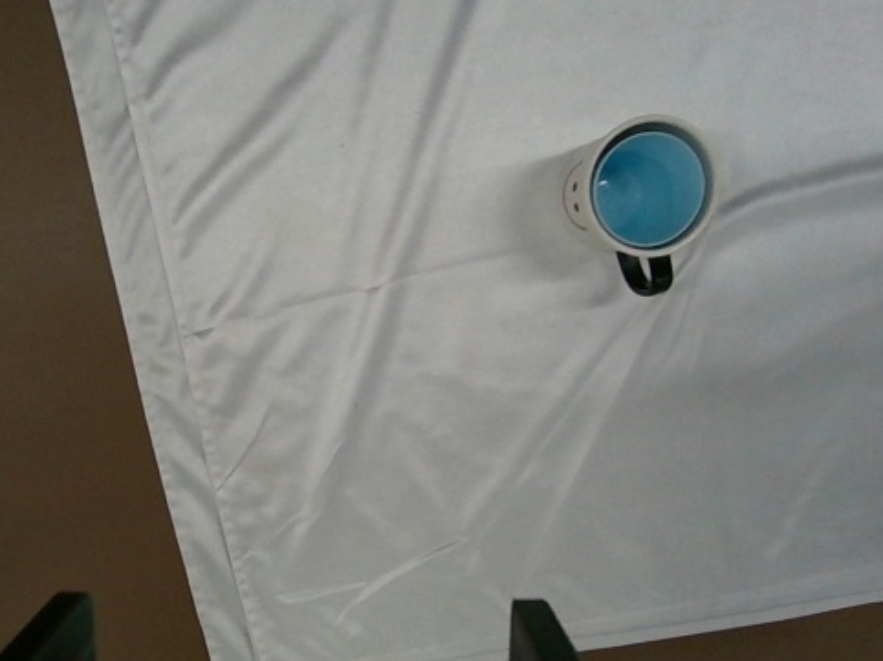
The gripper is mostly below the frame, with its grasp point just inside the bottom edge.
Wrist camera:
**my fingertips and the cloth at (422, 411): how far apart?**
Close to 440mm.

